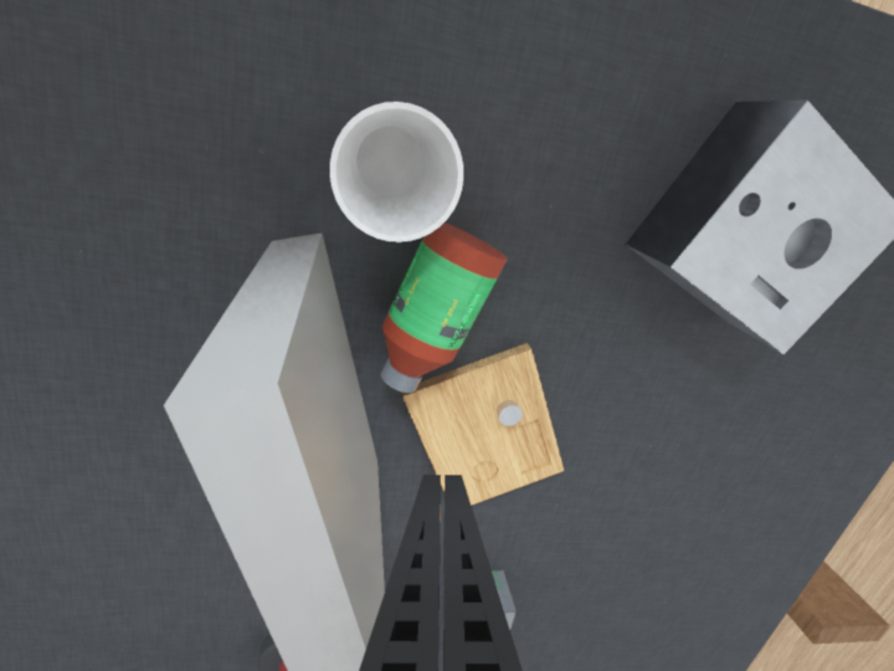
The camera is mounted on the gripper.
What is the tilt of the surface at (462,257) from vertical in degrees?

75

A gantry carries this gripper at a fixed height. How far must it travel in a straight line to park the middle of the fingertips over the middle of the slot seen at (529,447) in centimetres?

23.4

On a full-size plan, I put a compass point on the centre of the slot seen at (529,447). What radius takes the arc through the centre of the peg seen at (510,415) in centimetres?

5.2

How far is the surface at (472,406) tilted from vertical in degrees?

90

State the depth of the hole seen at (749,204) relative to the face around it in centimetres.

1.1

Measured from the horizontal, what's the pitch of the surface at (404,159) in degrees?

0

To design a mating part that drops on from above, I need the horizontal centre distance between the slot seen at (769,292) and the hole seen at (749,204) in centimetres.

7.5

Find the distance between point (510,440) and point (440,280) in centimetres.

20.0

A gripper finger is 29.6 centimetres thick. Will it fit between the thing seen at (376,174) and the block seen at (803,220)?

No.

